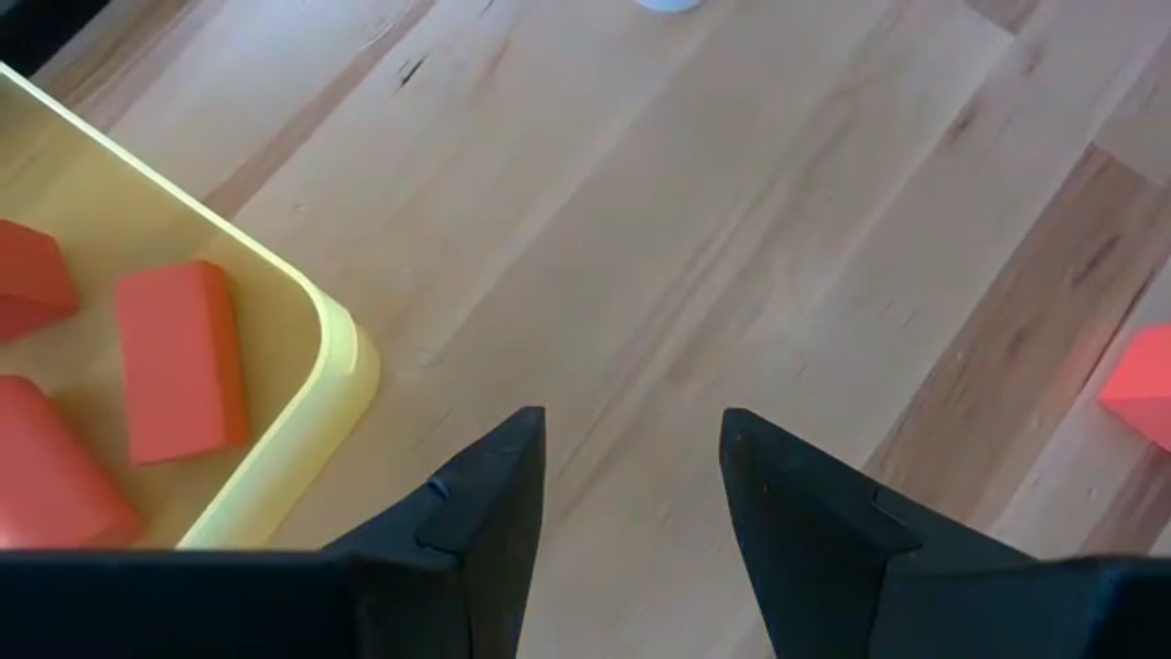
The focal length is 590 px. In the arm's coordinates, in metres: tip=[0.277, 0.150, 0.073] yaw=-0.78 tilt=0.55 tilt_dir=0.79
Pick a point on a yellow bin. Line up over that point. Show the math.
Yellow bin: at (83, 193)
Where the gripper would land: (622, 446)
Error right in the picture: about -0.190 m
Error up in the picture: about 0.089 m
Picture right, in the arm's axes = (cos(yaw), sin(yaw)) = (cos(-0.78), sin(-0.78)) = (0.711, -0.703)
Picture up, in the arm's axes = (-sin(yaw), cos(yaw)) = (0.703, 0.711)
Move = error right * picture right + error up * picture up = -0.190 * (0.711, -0.703) + 0.089 * (0.703, 0.711) = (-0.073, 0.197) m
Target = tip + move = (0.277, 0.150) + (-0.073, 0.197) = (0.204, 0.347) m
Distance to move = sqrt((-0.073)^2 + 0.197^2) = 0.210 m
Lined up to begin with (within 0.02 m)? 0.210 >= 0.02, so no
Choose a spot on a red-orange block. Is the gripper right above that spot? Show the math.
Red-orange block: at (39, 293)
Where the gripper would land: (622, 446)
Error right in the picture: about -0.185 m
Error up in the picture: about 0.048 m
Picture right, in the arm's axes = (cos(yaw), sin(yaw)) = (cos(-0.78), sin(-0.78)) = (0.711, -0.703)
Picture up, in the arm's axes = (-sin(yaw), cos(yaw)) = (0.703, 0.711)
Move = error right * picture right + error up * picture up = -0.185 * (0.711, -0.703) + 0.048 * (0.703, 0.711) = (-0.098, 0.164) m
Target = tip + move = (0.277, 0.150) + (-0.098, 0.164) = (0.179, 0.314) m
Distance to move = sqrt((-0.098)^2 + 0.164^2) = 0.191 m
Lined up (within 0.02 m)? 0.191 >= 0.02, so no
